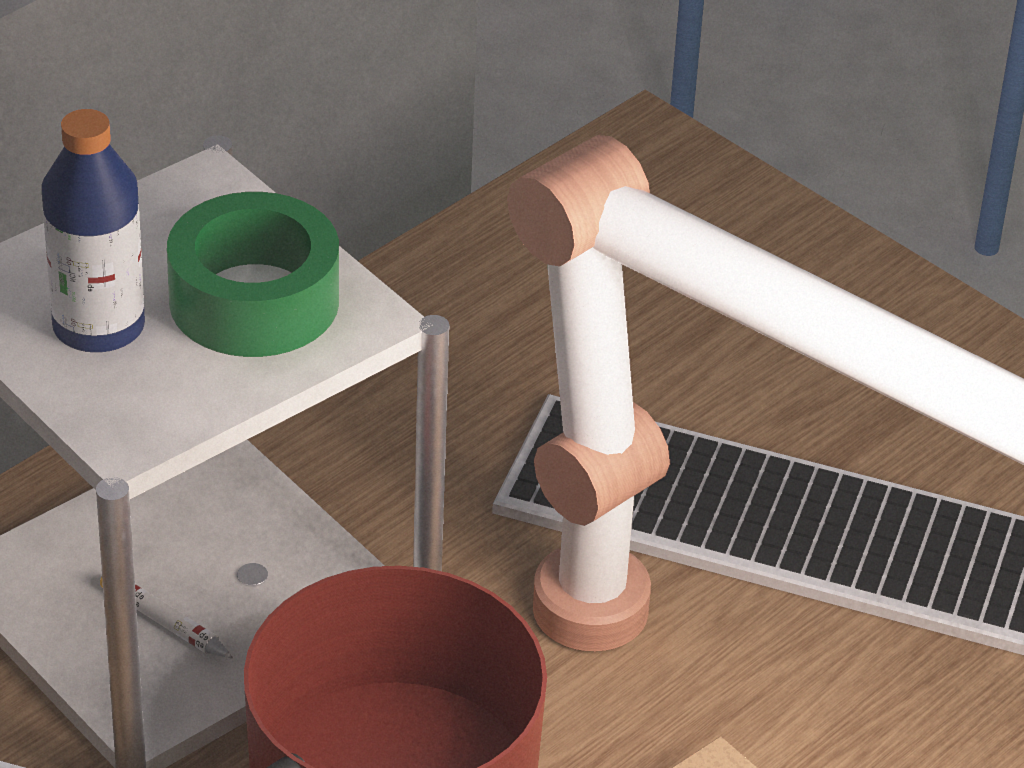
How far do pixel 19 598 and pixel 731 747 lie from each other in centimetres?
52.3

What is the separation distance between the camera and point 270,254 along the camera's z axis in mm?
2129

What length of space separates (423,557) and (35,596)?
28.2 cm

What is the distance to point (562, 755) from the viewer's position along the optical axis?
2194 millimetres

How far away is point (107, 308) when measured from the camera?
2.041 metres

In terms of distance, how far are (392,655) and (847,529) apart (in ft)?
1.206

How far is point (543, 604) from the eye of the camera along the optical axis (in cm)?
225.9

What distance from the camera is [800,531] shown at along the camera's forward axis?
2.343m

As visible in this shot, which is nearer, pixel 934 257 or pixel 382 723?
pixel 382 723

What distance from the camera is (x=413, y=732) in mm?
2199

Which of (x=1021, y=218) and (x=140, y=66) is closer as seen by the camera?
(x=140, y=66)

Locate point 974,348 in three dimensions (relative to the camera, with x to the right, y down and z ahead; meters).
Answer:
(0.369, -0.028, 2.529)

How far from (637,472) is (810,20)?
184.8 centimetres

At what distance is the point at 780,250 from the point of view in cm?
261.1

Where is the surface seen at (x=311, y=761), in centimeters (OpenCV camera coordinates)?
(-13.8, 25.9, 217.6)

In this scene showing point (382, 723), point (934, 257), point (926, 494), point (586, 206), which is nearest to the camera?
point (586, 206)

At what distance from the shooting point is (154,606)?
224.3 centimetres
